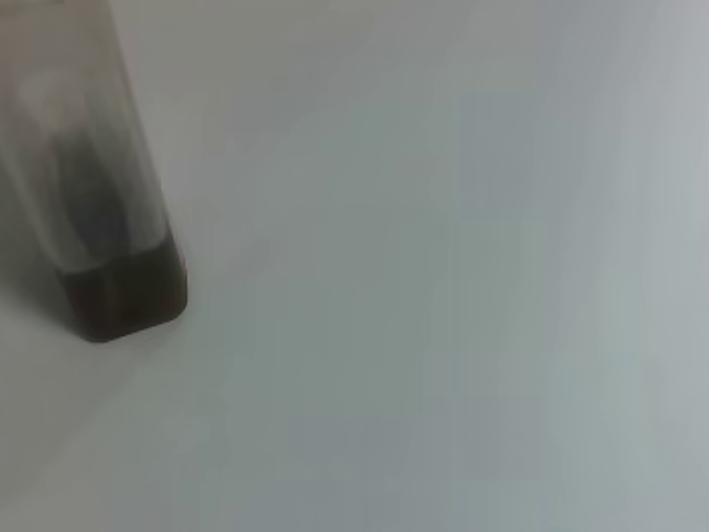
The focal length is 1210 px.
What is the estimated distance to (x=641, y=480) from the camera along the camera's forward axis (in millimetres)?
360

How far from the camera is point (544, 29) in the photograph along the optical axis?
1.576 ft

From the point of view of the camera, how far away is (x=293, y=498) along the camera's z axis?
0.362 m

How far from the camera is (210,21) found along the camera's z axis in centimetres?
49.0

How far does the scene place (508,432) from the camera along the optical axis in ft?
1.222

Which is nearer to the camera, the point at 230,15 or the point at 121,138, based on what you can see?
the point at 121,138

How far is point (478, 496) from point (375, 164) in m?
0.137

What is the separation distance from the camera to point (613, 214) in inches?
16.64

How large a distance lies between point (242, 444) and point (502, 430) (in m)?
0.081

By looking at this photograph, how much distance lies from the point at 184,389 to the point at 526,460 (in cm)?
11.1

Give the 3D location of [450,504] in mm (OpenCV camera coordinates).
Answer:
(29, 71, 358)

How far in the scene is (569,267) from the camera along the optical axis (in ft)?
1.344

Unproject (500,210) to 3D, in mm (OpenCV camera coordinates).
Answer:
(51, -20, 426)

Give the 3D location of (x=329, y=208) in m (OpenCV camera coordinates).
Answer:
(-0.009, -0.020, 0.430)

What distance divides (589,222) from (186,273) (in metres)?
0.140

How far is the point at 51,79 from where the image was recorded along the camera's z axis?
32.1 cm

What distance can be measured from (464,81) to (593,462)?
6.56 inches

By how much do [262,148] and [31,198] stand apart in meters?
0.115

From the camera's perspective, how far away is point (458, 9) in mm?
489

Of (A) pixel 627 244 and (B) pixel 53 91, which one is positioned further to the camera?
(A) pixel 627 244

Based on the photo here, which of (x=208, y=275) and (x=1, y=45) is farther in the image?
(x=208, y=275)
